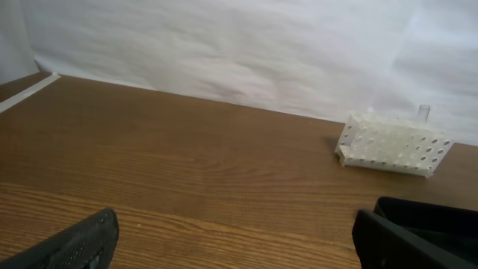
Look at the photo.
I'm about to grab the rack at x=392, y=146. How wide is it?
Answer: The span of the rack at x=392, y=146 from edge to edge is 10.1 centimeters.
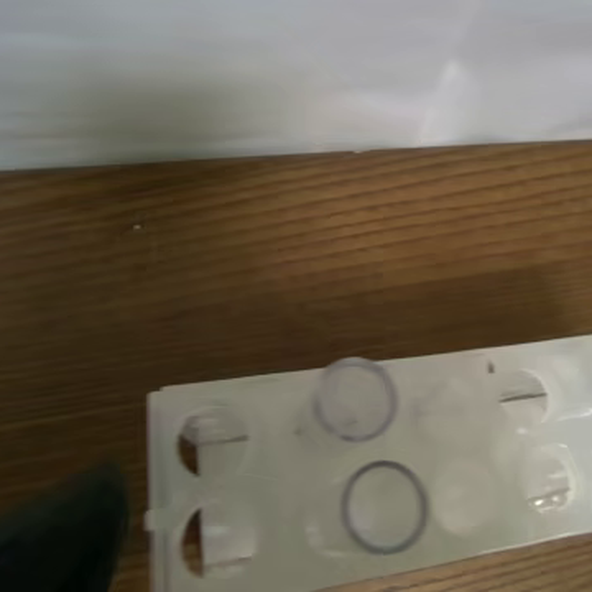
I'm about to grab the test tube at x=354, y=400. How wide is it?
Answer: The span of the test tube at x=354, y=400 from edge to edge is 2.2 centimeters.
